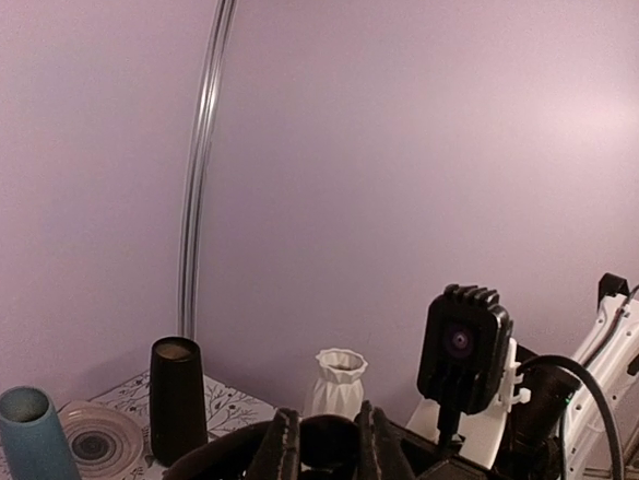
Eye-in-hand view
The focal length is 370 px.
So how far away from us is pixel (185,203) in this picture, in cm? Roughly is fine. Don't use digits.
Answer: seventy-eight centimetres
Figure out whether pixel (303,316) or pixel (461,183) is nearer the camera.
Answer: pixel (461,183)
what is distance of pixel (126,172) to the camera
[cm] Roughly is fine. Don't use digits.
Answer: sixty-one centimetres
